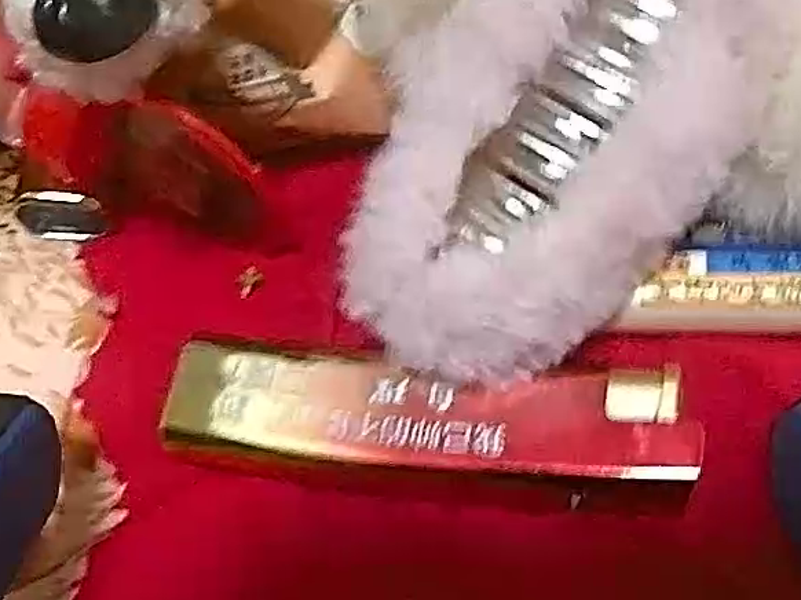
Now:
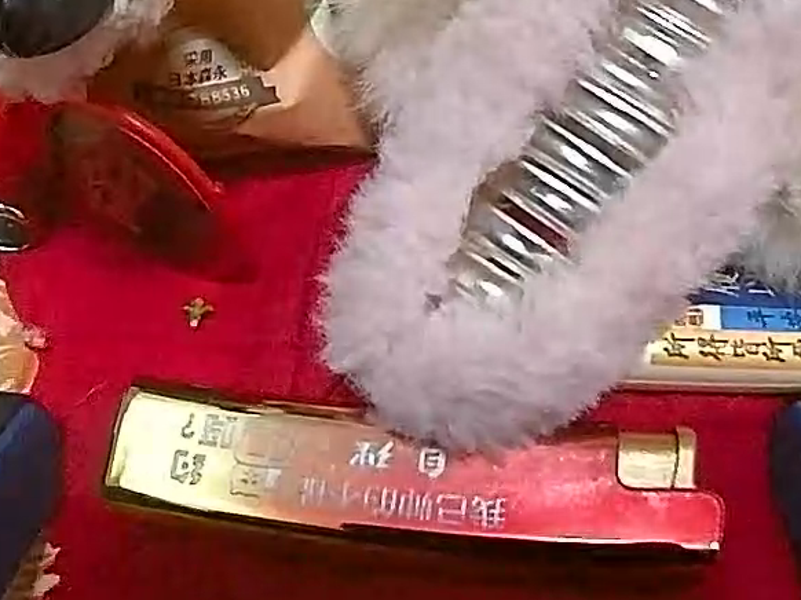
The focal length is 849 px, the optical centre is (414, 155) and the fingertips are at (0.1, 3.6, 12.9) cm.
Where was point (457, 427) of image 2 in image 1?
[457, 359]
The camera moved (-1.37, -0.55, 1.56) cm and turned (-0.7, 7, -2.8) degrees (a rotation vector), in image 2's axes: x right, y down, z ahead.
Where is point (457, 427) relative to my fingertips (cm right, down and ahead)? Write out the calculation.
In image 1: (457, 359)
Lens distortion: small
Corrected for the turn = (457, 359) rotated by (0.7, -7, 2.8) degrees = (343, 348)
Disparity in x = 343 - 457 = -114 px
Pixels from centre = 343 - 414 = -71 px
Depth = (focal length · move right - pixels from centre · move ahead) / disparity = (849 · (-1.37) - (-71) · 1.56) / (-114) = (-1163.13 - (-110.76)) / (-114) = -1052.37 / (-114) = 9.2 cm
Right of the camera ≈ 0.5 cm
Down from the camera ≈ 3.1 cm
From the fingertips = (right, down, depth) - fingertips = (0.5, 3.1, 9.2) - (0.1, 3.6, 12.9) = (0.4, -0.5, -3.7) cm
Between the fingers? maybe
